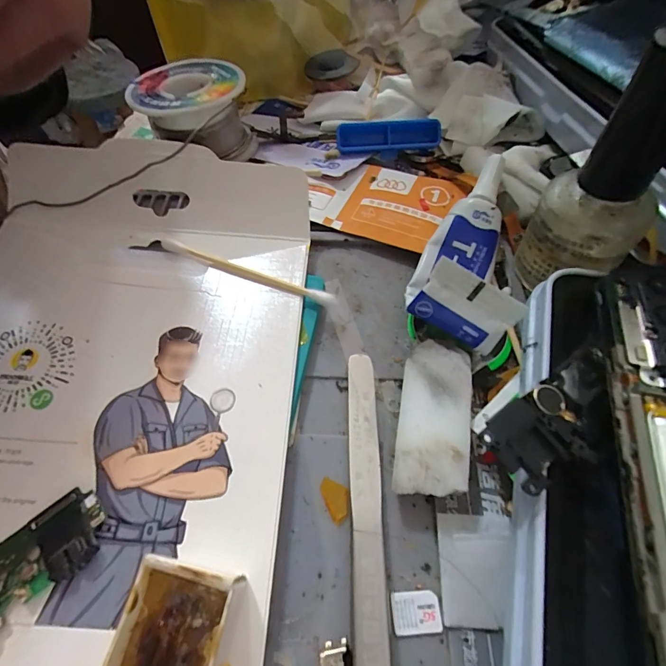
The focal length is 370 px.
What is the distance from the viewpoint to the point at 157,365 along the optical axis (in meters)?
0.121

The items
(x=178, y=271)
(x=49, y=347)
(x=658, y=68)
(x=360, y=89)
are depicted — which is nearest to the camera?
(x=658, y=68)

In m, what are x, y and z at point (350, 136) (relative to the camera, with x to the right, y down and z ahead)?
(0.009, -0.099, 0.186)

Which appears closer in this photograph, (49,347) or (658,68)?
(658,68)

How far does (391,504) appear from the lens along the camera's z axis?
0.359 ft

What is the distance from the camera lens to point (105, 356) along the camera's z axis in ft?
0.398

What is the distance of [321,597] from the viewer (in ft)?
0.321

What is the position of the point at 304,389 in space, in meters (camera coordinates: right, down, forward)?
(-0.010, 0.019, 0.127)

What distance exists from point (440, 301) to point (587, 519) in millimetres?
65

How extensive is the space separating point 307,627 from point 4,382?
0.373ft

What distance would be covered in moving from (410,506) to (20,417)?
11.9 centimetres

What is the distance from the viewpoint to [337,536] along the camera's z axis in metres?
0.105

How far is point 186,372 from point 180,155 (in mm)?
87

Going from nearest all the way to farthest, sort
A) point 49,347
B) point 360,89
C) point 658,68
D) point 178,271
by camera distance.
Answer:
point 658,68
point 49,347
point 178,271
point 360,89

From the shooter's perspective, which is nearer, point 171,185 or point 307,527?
point 307,527

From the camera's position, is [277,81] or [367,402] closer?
[367,402]

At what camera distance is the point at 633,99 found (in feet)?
0.305

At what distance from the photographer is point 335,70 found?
0.211m

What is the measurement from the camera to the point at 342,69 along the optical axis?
21.3cm

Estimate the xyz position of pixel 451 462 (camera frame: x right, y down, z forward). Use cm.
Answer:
(3.3, 3.6, 10.1)

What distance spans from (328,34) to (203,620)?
0.920ft

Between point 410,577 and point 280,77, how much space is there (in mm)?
252

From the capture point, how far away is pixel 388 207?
0.163m
